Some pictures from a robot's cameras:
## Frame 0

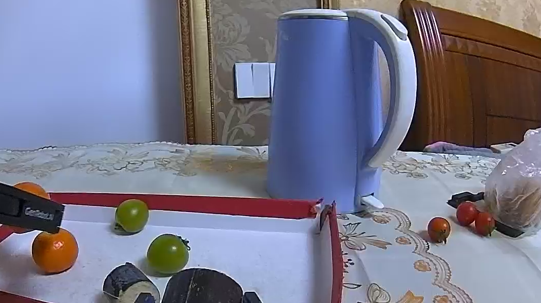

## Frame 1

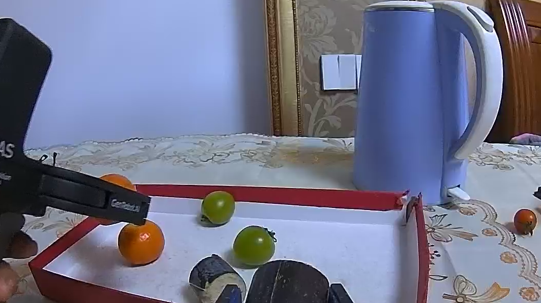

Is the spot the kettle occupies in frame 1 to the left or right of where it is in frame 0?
Right
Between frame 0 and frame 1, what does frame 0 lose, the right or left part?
Left
